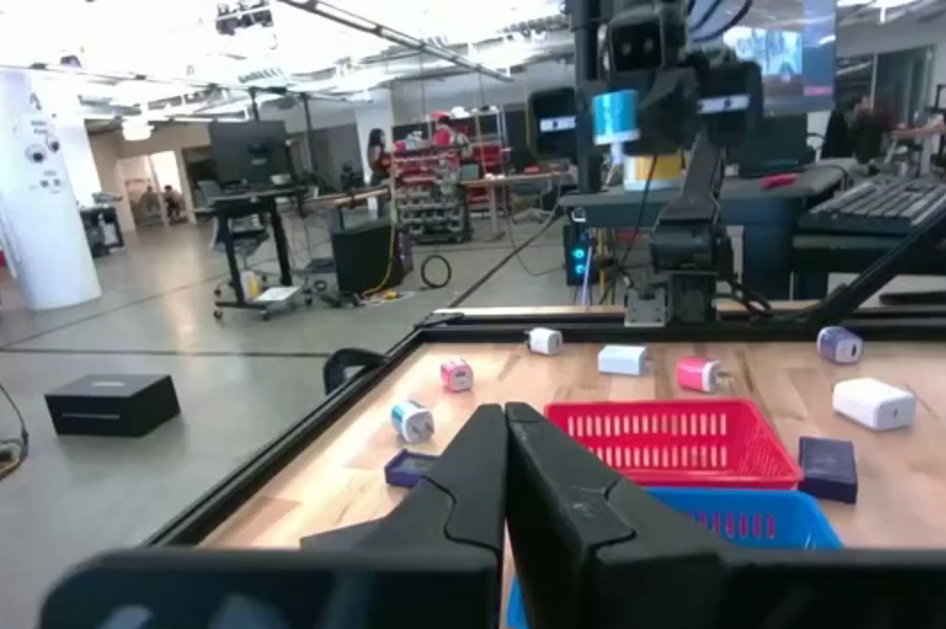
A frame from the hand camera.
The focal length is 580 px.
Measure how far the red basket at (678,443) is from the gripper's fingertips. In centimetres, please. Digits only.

37.6

